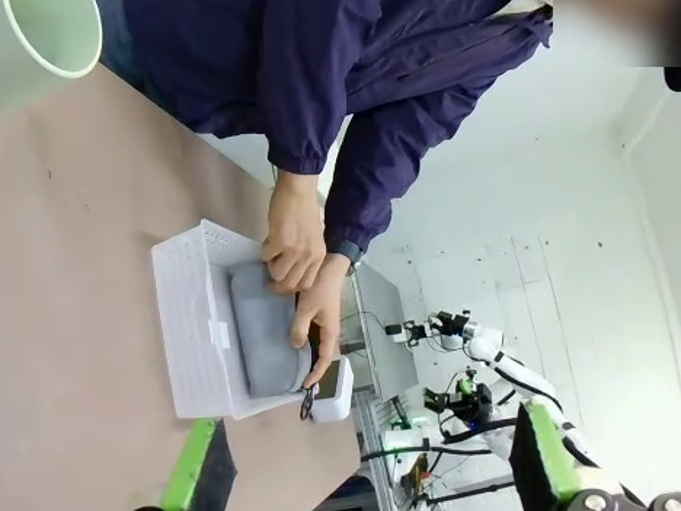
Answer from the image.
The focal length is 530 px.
Find the depth of the basket at column 189, row 329.
Answer:
Roughly 53.3 cm.
What's the 3D distance the surface at column 18, row 165 to the surface at column 79, row 191?
Answer:
8.3 cm
Compare the surface at column 508, row 230 with the surface at column 18, row 165: which one is closer to the camera?
Answer:
It's the surface at column 18, row 165.
Let me know the depth of the surface at column 479, row 255.
Answer:
Close to 361.1 cm.
Could you figure out which of the surface at column 79, row 191 and the surface at column 285, row 175 is farther away?
Answer:
The surface at column 285, row 175.
Who is nearer to the camera, the surface at column 38, row 102 or the surface at column 425, row 238?
Answer:
The surface at column 38, row 102 is closer.
How distant is the basket at column 189, row 329 from the surface at column 479, row 255?
Answer:
About 327.9 cm, straight-line.
